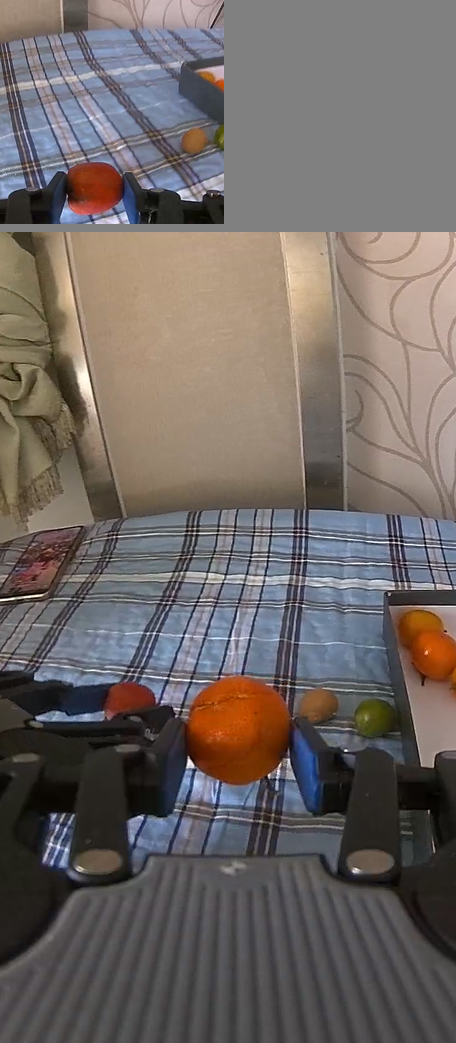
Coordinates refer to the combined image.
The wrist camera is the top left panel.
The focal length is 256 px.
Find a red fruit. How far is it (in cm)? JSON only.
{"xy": [95, 192], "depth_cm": 13.0}
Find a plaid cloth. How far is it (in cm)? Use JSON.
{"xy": [27, 109], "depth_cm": 29.0}
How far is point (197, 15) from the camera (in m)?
0.650
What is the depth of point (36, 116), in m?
0.281
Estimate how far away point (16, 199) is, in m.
0.092
